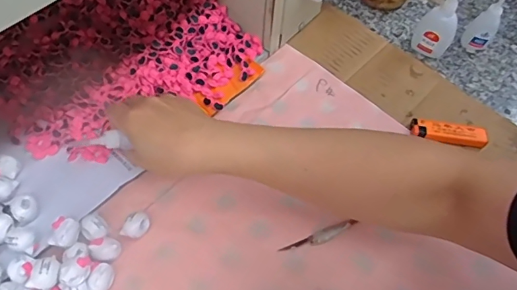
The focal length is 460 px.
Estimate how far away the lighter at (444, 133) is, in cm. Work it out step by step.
Edges: (410, 127), (488, 139)
Real size ≈ 8.8 cm
Size in the image = √((488 - 410)² + (139 - 127)²) = 79 px
Distance from the camera = focal length × real size / size in the image = 460 × 8.8 / 79 = 51.2 cm
